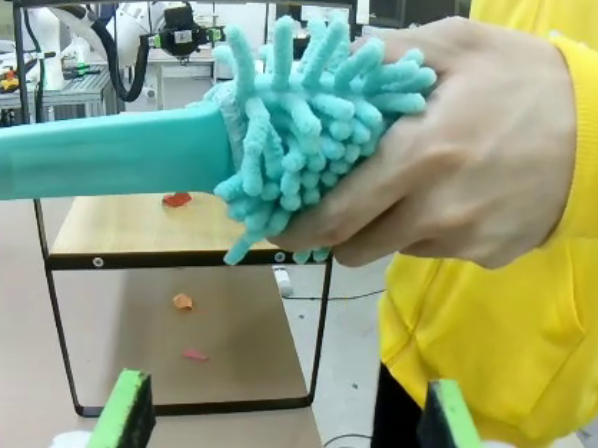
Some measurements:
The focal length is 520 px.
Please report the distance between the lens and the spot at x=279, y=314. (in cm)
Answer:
about 54.3 centimetres
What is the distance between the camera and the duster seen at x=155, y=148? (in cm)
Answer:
about 16.2 centimetres
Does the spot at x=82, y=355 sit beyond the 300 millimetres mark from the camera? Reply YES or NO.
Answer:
YES
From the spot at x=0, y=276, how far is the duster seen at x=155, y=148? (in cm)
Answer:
about 60.5 centimetres
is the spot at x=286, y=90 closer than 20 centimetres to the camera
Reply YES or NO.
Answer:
YES
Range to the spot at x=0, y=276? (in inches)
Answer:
about 25.0 inches
